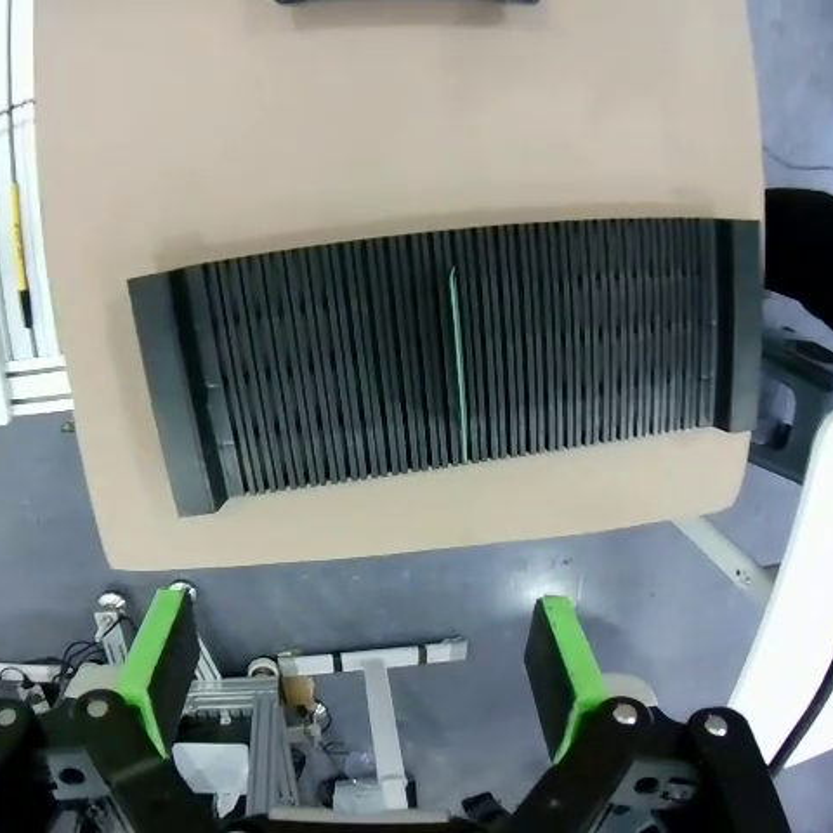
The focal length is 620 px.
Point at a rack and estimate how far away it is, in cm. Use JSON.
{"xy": [316, 372], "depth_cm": 44.3}
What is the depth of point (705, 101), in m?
0.408
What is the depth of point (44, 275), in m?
0.547
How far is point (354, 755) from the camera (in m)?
1.762
